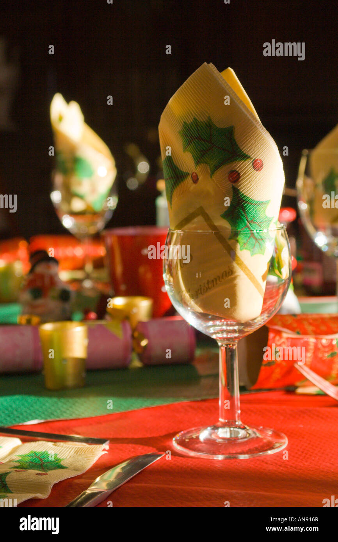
1. If you measured the snowman figurine with a tape, what would you get along its longest side?
7.0 cm
2. If you measured the wine glass near <228, 319> with a tape, what would you get along its longest side?
14.8 cm
3. Is the snowman figurine's width under 2.4 cm? Return a boolean.
false
4. What's the length of the vector from the wine glass near <228, 319> to the silver knife near <112, 479>?
12.8 cm
